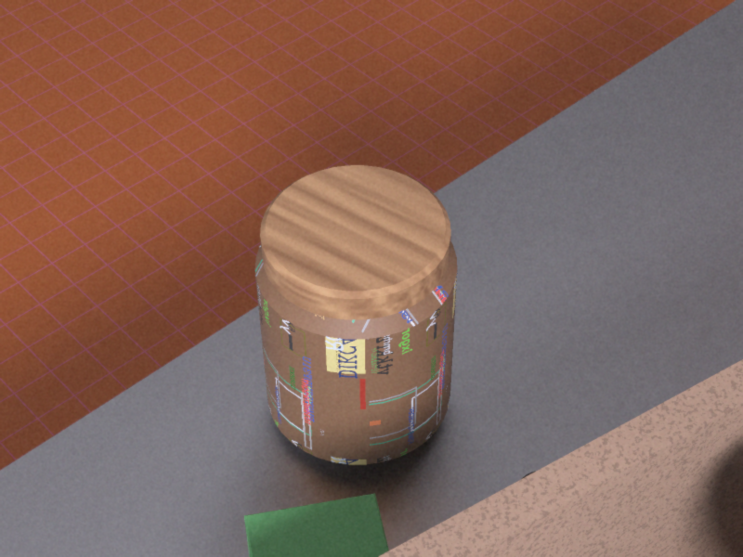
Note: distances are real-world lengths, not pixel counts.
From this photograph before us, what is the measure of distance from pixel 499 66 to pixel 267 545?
1338 millimetres

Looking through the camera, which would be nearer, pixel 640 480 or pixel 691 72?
pixel 640 480

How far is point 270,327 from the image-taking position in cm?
52.0

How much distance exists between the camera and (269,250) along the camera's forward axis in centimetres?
50.2

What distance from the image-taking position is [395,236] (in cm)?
50.6

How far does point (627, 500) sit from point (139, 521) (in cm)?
20.6

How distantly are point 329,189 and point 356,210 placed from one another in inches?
0.60

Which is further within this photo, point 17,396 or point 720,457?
point 17,396

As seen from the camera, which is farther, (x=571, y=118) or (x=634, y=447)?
(x=571, y=118)

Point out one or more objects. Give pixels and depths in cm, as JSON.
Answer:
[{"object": "jar", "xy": [357, 313], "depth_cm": 49.3}]

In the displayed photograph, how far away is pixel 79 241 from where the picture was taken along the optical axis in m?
1.551

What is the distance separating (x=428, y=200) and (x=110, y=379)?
94.8 cm

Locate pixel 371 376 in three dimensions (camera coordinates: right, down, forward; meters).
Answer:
(0.000, 0.036, 0.514)

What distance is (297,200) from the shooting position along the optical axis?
1.706 ft

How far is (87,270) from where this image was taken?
1.520 m

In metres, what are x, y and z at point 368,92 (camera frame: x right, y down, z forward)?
(-0.004, -0.232, 1.731)

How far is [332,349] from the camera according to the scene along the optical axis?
0.504 meters

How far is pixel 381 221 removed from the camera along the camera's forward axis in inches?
20.15
